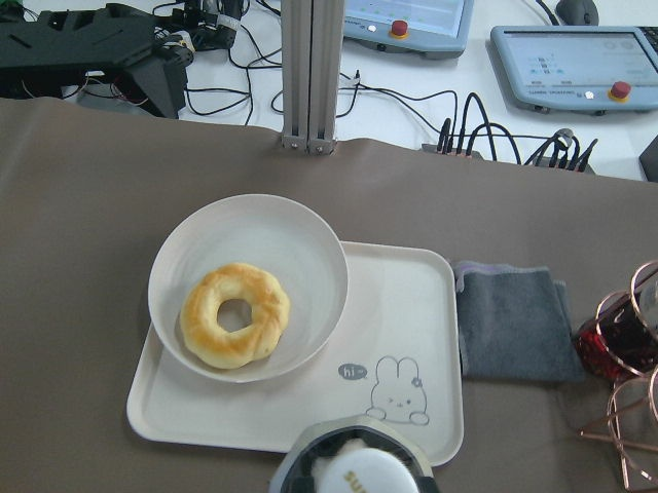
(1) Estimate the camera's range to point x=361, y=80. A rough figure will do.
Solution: Close to 0.85 m.
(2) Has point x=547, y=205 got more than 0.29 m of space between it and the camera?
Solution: Yes
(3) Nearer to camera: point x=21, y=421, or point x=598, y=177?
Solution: That's point x=21, y=421.
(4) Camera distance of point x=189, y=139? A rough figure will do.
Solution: Around 0.61 m.
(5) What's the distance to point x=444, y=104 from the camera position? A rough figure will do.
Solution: I'd estimate 0.83 m.
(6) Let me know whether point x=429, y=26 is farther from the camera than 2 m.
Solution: No
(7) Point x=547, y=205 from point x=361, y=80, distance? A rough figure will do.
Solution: Close to 0.42 m.
